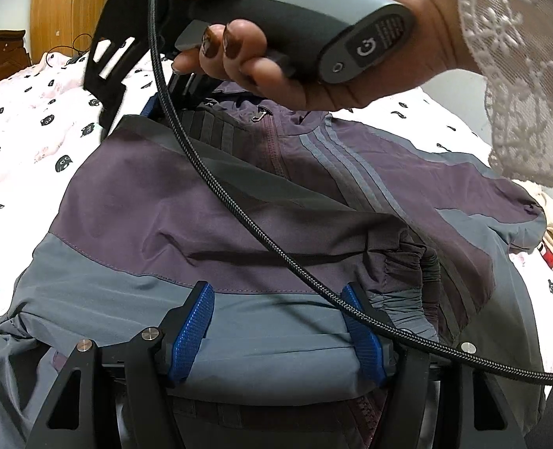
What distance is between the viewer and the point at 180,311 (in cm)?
8.5

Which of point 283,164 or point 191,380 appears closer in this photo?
point 191,380

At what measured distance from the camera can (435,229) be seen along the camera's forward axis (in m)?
0.16

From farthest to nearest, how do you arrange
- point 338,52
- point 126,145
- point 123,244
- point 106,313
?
point 126,145, point 123,244, point 106,313, point 338,52

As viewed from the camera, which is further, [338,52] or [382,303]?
[382,303]

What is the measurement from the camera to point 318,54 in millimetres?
61

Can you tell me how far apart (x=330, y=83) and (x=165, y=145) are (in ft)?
0.39

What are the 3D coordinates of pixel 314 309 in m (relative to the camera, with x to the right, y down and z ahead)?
(0.018, 0.040, 0.108)

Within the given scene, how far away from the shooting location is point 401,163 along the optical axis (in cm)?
21.7

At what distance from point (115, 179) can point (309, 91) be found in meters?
0.13

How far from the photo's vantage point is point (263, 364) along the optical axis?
8.4 cm

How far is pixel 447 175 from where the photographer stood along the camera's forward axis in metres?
0.23

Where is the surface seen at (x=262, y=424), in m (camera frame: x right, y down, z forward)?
(-0.006, 0.087, 0.078)

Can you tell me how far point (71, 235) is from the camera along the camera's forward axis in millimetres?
109

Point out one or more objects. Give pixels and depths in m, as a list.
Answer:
- purple-and-grey jacket [259, 203]: 0.142 m

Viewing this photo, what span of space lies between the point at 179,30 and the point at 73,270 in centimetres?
14.9

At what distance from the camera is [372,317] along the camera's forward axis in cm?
8.2
